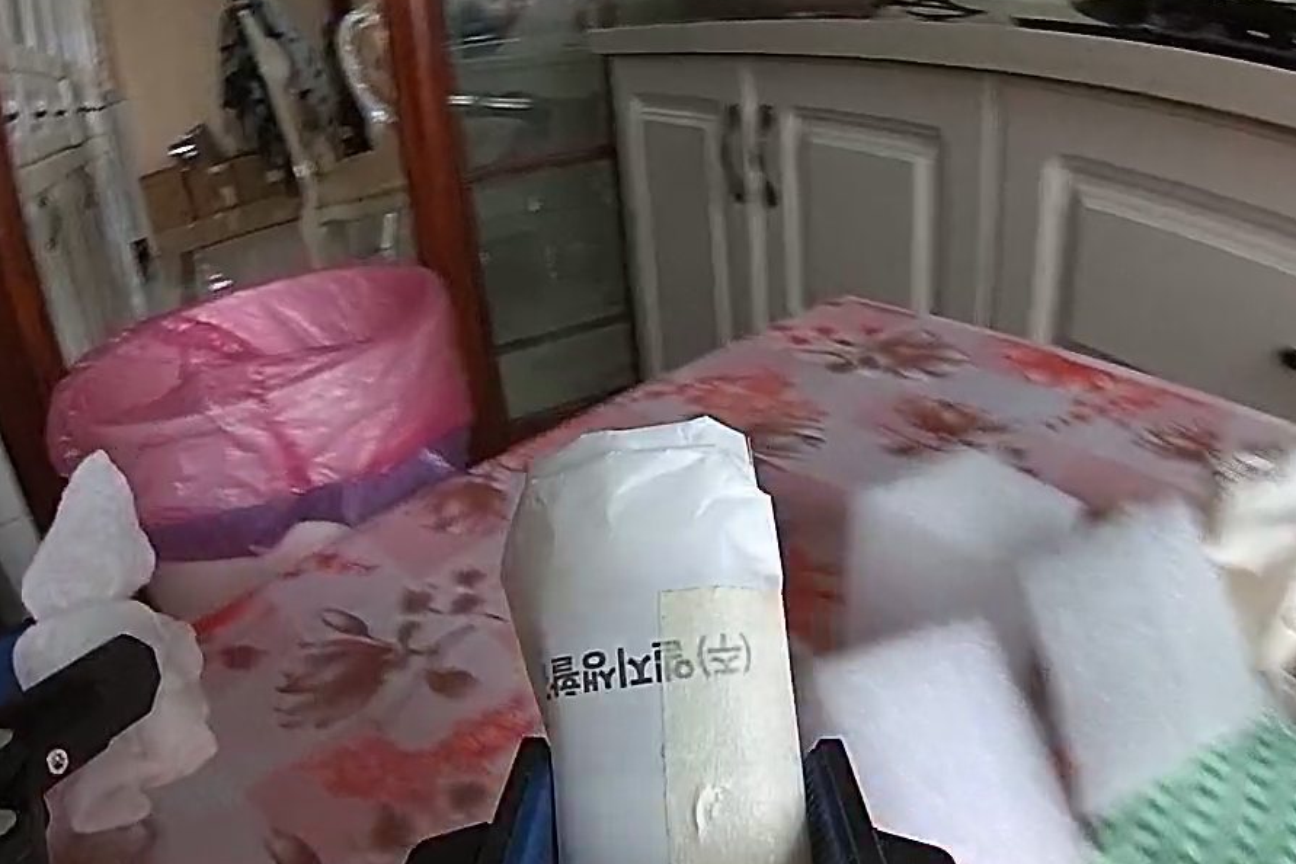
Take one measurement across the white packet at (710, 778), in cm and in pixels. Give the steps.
Actual span ≈ 3.1 cm
Opposite edges: (555, 799), (799, 767)
Apparent span = √((799 - 555)² + (799 - 767)²) = 246 px
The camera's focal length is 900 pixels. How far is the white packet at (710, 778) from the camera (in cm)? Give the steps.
Depth = focal length · actual span / apparent span = 900 · 3.1 / 246 = 11.3 cm
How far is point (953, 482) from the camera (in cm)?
27.0
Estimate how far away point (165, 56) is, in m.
4.113
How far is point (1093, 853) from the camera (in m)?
0.200
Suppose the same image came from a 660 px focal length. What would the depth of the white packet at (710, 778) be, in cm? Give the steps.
Depth = focal length · actual span / apparent span = 660 · 3.1 / 246 = 8.3 cm
